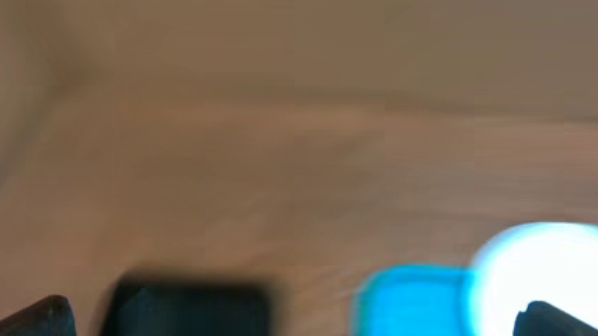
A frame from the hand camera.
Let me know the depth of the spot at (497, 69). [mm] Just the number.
562
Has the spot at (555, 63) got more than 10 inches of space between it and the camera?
Yes.
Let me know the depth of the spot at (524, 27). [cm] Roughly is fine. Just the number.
51
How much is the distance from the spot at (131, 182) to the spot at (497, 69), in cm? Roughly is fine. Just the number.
50
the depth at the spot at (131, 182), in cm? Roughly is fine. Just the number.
62
